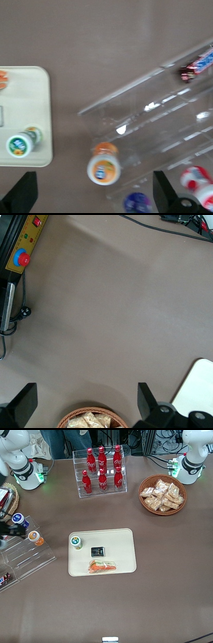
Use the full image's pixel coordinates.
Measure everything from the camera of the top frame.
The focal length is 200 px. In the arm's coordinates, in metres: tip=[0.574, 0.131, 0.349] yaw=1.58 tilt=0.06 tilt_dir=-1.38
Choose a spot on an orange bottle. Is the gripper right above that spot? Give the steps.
Orange bottle: pixel (104, 168)
Spot straight below the gripper: (113, 106)
Offset right in the picture ≈ -0.011 m
Offset up in the picture ≈ -0.084 m
Picture right, in the arm's axes = (cos(yaw), sin(yaw)) = (cos(1.58), sin(1.58)) = (-0.009, 1.000)
Picture up, in the arm's axes = (-sin(yaw), cos(yaw)) = (-1.000, -0.009)
Move = offset right × picture right + offset up × picture up = -0.011 × (-0.009, 1.000) + (-0.084) × (-1.000, -0.009) = (0.084, -0.010) m
New position = tip + move = (0.574, 0.131) + (0.084, -0.010) = (0.658, 0.121) m
Length of the move = √(0.084² + (-0.010)²) = 0.085 m
Lined up (within 0.02 m)? 0.085 ≥ 0.02, so no
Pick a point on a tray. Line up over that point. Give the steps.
Tray: pixel (20, 94)
Spot straight below the gripper: (113, 106)
Offset right in the picture ≈ -0.242 m
Offset up in the picture ≈ 0.037 m
Picture right, in the arm's axes = (cos(yaw), sin(yaw)) = (cos(1.58), sin(1.58)) = (-0.009, 1.000)
Picture up, in the arm's axes = (-sin(yaw), cos(yaw)) = (-1.000, -0.009)
Move = offset right × picture right + offset up × picture up = -0.242 × (-0.009, 1.000) + 0.037 × (-1.000, -0.009) = (-0.035, -0.242) m
New position = tip + move = (0.574, 0.131) + (-0.035, -0.242) = (0.539, -0.111) m
Length of the move = √((-0.035)² + (-0.242)²) = 0.245 m
Lined up to begin with (within 0.02 m)? 0.245 ≥ 0.02, so no
